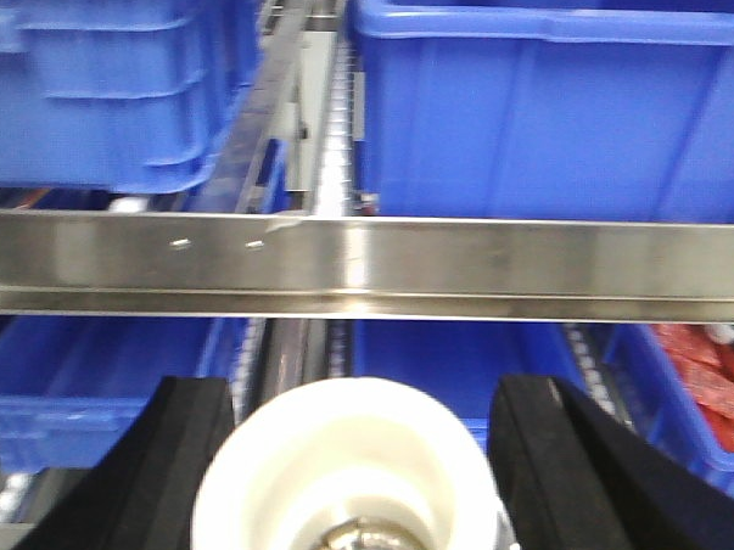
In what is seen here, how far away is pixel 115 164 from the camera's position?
0.478 meters

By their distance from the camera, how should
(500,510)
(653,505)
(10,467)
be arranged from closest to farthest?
(653,505), (500,510), (10,467)

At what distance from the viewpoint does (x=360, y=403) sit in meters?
0.114

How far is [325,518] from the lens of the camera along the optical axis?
0.112 metres

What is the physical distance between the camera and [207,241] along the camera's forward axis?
1.495 feet

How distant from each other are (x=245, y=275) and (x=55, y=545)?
1.334ft

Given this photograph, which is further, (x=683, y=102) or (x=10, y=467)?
(x=10, y=467)

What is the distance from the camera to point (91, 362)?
38.81 inches

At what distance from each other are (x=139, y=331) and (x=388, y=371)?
0.427 meters

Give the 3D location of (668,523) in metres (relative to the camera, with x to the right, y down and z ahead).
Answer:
(0.035, 0.029, 0.072)

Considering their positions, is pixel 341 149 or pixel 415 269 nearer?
pixel 415 269

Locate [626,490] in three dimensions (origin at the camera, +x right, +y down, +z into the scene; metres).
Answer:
(0.035, 0.029, 0.083)

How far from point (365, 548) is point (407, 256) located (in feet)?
1.214

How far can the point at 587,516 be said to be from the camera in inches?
3.28

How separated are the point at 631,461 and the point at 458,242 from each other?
15.23 inches

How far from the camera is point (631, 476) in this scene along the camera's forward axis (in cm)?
8.3

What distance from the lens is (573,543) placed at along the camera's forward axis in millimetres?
79

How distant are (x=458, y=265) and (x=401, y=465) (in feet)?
1.218

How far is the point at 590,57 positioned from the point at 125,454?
389 millimetres

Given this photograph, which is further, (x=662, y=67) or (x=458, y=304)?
(x=458, y=304)

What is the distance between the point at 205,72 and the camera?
46.5cm

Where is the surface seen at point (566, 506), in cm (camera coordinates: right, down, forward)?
(2.7, 3.2, 8.5)

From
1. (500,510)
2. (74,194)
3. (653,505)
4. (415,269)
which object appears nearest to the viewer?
(653,505)
